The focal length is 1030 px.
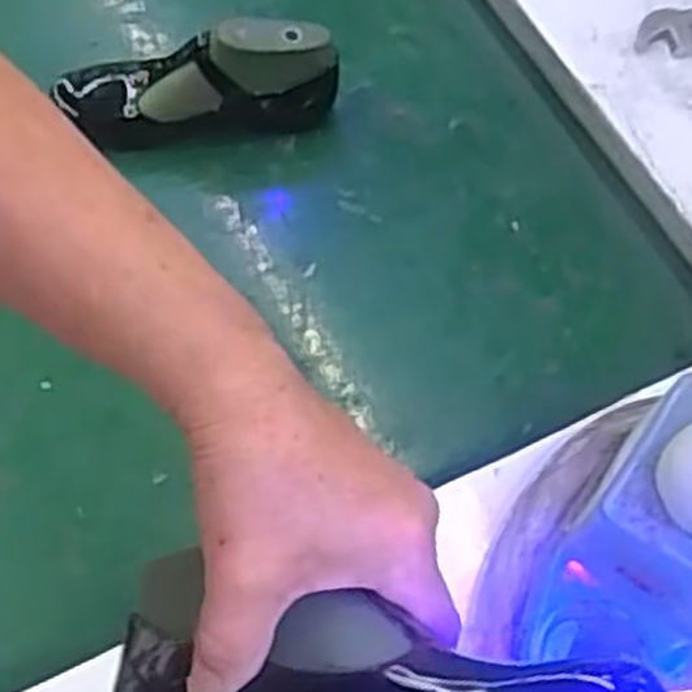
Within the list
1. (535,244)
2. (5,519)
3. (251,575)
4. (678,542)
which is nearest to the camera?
(251,575)

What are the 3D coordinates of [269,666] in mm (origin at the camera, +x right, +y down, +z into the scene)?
(-27, 116, 360)

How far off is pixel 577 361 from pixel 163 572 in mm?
475

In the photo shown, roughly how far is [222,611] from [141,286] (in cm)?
11.6

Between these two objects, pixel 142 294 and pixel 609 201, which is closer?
pixel 142 294

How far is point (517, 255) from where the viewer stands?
0.87 m

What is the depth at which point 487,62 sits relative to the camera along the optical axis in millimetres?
960

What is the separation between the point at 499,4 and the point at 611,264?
0.27 metres

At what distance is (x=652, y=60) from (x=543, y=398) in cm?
31.6

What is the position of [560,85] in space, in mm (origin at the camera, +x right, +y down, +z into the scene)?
(180, -216, 918)

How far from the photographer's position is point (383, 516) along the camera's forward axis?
36.1 centimetres

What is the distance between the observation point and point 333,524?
35.1 centimetres

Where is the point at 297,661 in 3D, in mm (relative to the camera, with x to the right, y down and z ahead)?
(-17, 111, 352)

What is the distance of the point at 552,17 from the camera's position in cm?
93.7

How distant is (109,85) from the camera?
0.89 meters

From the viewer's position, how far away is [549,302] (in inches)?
33.38

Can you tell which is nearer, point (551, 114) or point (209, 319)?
point (209, 319)

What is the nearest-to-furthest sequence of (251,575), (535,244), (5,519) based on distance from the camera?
(251,575), (5,519), (535,244)

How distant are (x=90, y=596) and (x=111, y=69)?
0.46 m

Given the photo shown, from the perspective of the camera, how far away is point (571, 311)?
84.3 centimetres

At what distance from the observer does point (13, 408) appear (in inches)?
30.37

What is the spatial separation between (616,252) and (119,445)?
1.399ft

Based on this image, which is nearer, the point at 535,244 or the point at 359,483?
the point at 359,483
